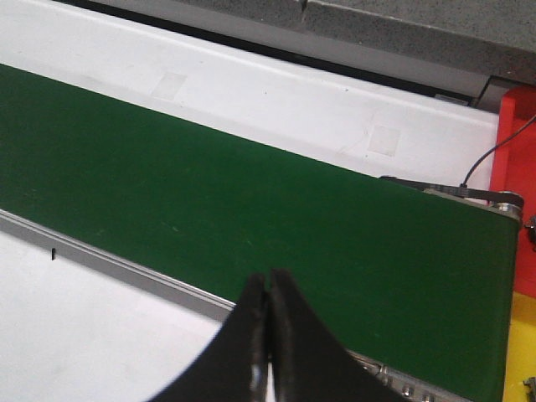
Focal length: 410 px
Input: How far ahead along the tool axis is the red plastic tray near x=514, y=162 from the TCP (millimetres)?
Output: It's 334 millimetres.
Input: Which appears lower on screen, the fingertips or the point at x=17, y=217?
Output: In the picture, the fingertips appear lower than the point at x=17, y=217.
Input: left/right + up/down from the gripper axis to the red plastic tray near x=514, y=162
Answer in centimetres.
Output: It's 26 centimetres right and 6 centimetres down.
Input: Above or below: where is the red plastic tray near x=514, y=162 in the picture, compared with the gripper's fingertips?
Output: In the picture, the red plastic tray near x=514, y=162 is above the gripper's fingertips.
